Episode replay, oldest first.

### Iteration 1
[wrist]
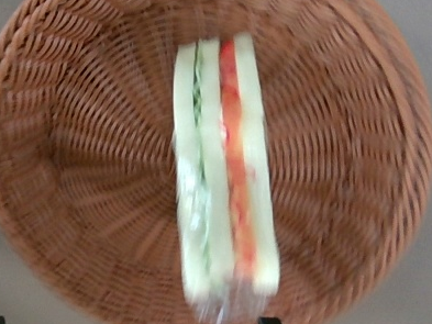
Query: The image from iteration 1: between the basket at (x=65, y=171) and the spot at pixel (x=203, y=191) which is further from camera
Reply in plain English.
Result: I think the basket at (x=65, y=171).
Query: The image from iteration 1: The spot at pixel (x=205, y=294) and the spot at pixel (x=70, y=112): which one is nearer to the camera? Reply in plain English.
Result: It looks like the spot at pixel (x=205, y=294) is nearer.

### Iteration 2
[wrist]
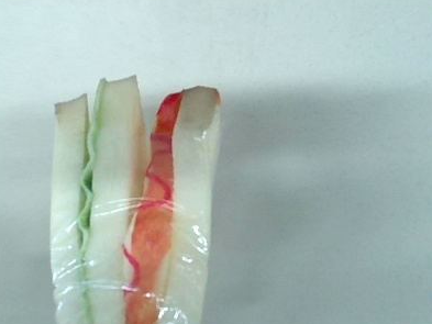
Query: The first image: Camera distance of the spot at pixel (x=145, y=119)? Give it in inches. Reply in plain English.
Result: About 11.9 in.
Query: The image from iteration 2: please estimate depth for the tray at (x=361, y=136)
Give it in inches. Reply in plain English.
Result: Estimated at 9.0 in.
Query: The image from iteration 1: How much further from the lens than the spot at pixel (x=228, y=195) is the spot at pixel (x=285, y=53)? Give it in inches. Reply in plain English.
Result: About 2.3 in.
